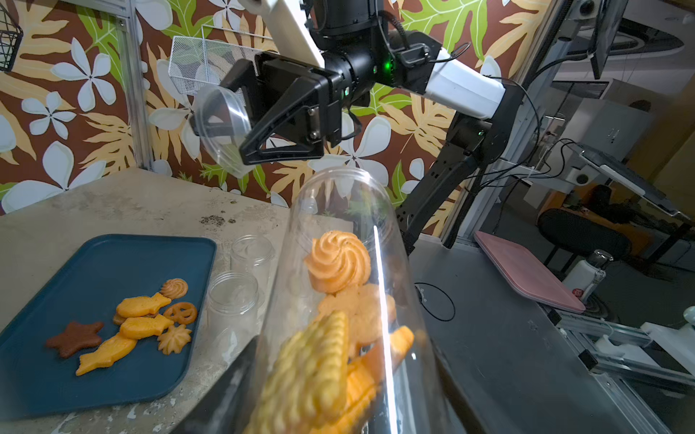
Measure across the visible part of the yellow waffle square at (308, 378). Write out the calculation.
Actual size ≈ 2.1 cm
Edges: (274, 364), (346, 395)
Size in pixels = √((346 - 274)² + (395 - 364)²) = 78 px
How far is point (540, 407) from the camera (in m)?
0.420
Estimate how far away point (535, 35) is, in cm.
57.8
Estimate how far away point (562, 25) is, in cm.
53.9
